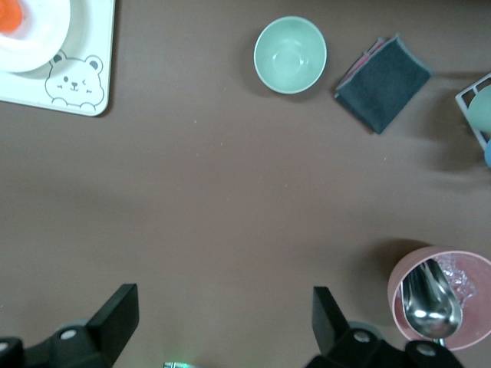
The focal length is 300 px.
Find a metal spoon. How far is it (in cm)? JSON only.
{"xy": [432, 306], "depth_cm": 55.2}
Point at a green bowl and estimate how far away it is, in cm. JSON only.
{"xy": [290, 50], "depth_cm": 52.9}
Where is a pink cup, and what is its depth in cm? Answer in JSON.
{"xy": [474, 329], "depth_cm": 55.7}
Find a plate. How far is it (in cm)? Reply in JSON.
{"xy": [28, 47], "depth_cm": 55.2}
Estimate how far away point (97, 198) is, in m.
0.608
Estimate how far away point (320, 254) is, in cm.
61.3
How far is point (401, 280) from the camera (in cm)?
51.8
